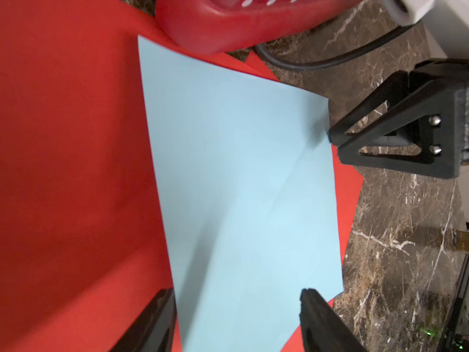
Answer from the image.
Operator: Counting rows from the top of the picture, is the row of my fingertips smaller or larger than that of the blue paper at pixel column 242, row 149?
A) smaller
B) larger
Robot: B
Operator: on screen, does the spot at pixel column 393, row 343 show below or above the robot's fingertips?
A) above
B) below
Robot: B
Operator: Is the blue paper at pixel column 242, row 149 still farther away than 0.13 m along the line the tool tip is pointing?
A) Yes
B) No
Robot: B
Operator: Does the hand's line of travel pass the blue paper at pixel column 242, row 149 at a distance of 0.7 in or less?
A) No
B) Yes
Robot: A
